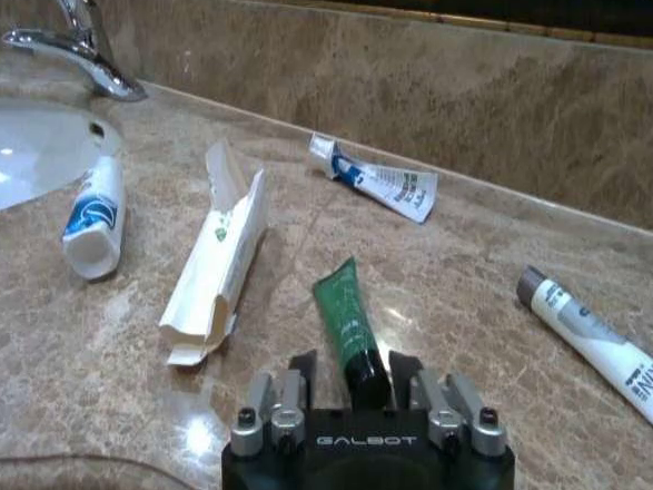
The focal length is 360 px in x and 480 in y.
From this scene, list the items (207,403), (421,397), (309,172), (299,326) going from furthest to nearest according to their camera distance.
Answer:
(309,172)
(299,326)
(207,403)
(421,397)

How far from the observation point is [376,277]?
29.3 cm

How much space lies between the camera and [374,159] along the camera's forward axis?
45.5cm

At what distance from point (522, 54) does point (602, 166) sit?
0.369 feet

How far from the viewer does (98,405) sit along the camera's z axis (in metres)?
0.212

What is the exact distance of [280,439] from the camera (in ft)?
0.394

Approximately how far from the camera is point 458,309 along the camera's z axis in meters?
0.269

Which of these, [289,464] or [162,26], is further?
[162,26]

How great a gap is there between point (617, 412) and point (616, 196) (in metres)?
0.204

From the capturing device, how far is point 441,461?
11.9 cm

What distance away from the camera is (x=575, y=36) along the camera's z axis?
32.9 centimetres

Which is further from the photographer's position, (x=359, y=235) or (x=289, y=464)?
(x=359, y=235)

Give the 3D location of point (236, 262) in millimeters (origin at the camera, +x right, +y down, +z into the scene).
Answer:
(-61, 9, 247)

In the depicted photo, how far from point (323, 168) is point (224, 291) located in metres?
0.220

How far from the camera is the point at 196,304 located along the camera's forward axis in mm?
244

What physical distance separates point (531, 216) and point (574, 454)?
0.209 metres

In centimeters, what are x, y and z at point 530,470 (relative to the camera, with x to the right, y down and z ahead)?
(10.8, 8.9, 18.7)

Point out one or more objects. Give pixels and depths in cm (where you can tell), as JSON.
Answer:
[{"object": "green tube", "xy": [344, 316], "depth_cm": 23.2}, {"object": "opened white wrapper", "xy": [219, 261]}]
